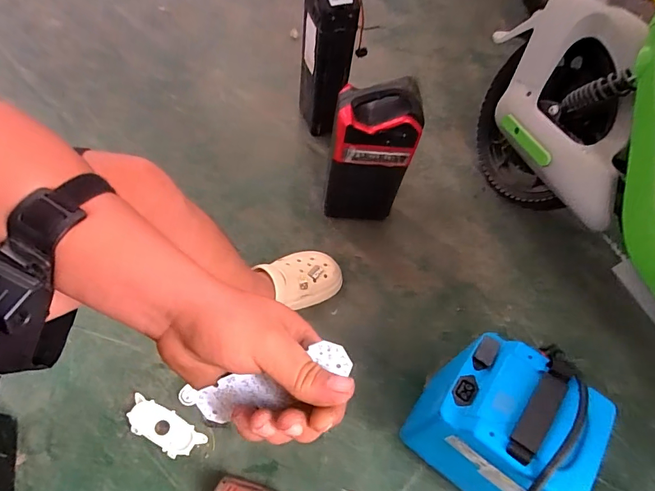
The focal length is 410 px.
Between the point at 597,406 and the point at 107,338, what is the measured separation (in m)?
0.809

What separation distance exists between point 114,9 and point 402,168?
4.058 feet

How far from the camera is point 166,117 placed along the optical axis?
1.116m

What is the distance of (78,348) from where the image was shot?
755mm

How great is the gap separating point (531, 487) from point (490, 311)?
437mm

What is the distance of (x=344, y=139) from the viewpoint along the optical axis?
2.423ft

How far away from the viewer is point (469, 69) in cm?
144.1

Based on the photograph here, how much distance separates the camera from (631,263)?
0.723 m

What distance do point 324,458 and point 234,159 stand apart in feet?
2.393

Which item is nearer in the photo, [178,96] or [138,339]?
[138,339]

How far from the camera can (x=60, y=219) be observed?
254 mm

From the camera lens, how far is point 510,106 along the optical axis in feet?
2.890

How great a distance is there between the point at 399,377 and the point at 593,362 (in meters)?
0.395

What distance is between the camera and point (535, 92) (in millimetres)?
844

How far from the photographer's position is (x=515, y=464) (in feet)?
1.637

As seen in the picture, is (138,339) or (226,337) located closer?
(226,337)

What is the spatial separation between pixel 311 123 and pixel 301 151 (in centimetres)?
9.8

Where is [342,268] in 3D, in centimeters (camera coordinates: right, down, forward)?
(3.2, 5.2, 91.1)

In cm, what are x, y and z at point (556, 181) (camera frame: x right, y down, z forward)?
(43.3, -12.1, 80.0)

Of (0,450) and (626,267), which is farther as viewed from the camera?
(626,267)

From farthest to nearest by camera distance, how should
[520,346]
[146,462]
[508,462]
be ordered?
[146,462] > [520,346] > [508,462]

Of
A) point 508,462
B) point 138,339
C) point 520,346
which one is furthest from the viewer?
point 138,339

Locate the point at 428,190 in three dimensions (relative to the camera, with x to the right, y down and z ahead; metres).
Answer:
(0.258, -0.143, 1.067)
